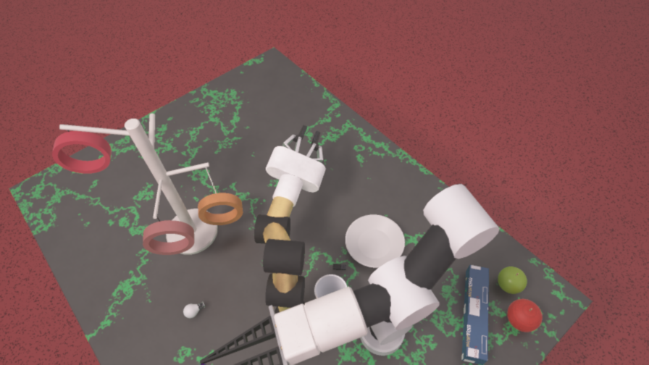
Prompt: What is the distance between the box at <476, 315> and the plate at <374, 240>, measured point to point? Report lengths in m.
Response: Just about 0.286 m.

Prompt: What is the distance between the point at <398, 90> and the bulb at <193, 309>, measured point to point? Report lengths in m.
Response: Just about 1.633 m.

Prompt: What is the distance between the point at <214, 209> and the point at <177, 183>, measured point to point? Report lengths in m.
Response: Just about 0.145 m.

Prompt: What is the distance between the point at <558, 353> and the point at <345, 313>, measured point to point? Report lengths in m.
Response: Just about 1.246 m.

